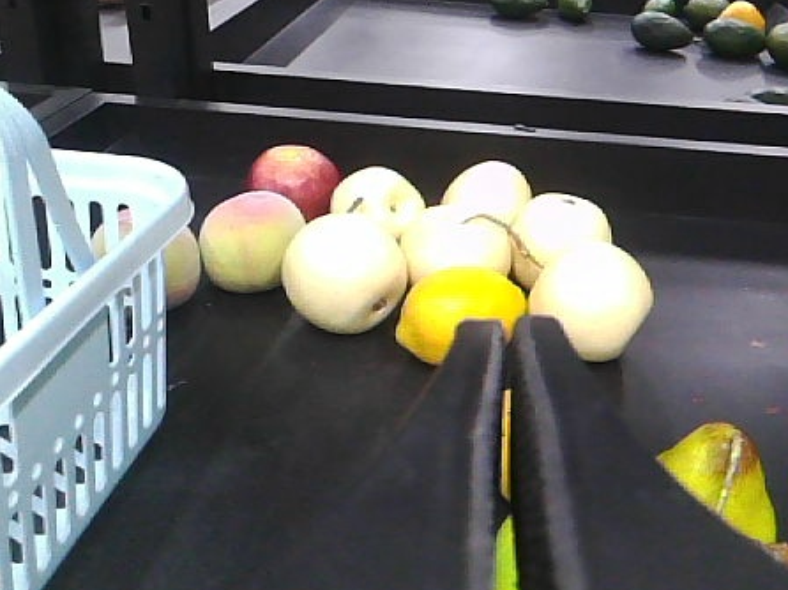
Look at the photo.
Which way, and how far, should the hand shift sideways to be centered on the basket handle located at (x=15, y=131)?
That's 7.2 inches left.
Is the basket handle located at (x=15, y=131) beyond where the jaws end up after a 4 inches advance along their pointing direction? Yes or no?
Yes.
